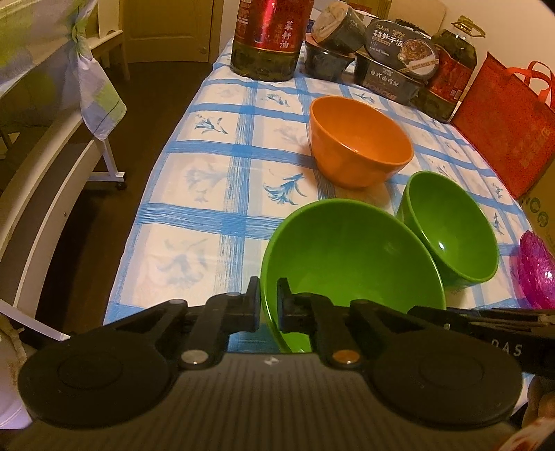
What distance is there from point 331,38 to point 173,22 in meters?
1.603

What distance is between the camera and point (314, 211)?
0.196 meters

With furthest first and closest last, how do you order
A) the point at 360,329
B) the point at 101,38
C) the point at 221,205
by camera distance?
the point at 101,38 → the point at 221,205 → the point at 360,329

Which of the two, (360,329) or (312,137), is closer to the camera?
(360,329)

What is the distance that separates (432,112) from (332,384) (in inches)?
31.98

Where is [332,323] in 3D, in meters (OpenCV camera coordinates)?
(0.021, 0.034, 0.080)

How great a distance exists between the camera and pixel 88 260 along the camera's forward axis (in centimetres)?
71.3

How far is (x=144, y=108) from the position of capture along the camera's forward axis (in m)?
1.215

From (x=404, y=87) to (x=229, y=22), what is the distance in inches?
59.03

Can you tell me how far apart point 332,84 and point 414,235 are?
51.7cm

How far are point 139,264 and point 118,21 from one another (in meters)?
1.594

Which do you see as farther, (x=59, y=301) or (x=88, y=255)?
(x=88, y=255)

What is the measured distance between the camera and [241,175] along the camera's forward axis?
0.319m

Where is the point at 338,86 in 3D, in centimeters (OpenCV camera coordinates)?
(17.0, -33.0, 56.8)

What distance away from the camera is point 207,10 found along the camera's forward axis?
1332 mm

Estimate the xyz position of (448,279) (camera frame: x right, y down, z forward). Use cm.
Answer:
(16.9, 5.7, 19.9)

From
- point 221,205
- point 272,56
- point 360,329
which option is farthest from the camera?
point 272,56

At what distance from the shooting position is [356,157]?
268 mm

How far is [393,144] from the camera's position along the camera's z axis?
1.104 feet

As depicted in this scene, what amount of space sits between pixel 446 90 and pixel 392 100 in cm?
18.3

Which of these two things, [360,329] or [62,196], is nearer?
[360,329]

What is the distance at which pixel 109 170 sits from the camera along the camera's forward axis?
31.07 inches

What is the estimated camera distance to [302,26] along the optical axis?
1.439 feet
